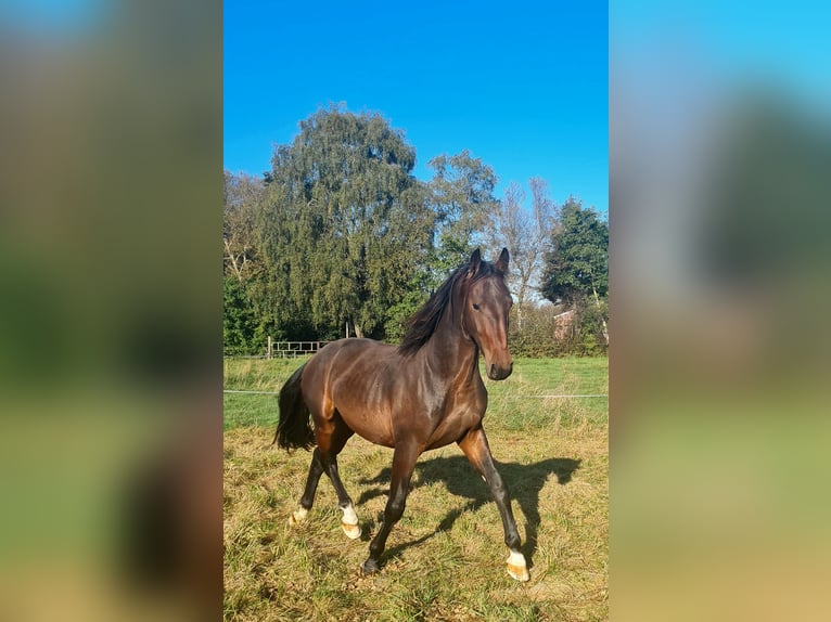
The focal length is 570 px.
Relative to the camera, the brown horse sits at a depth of 12.3 feet.
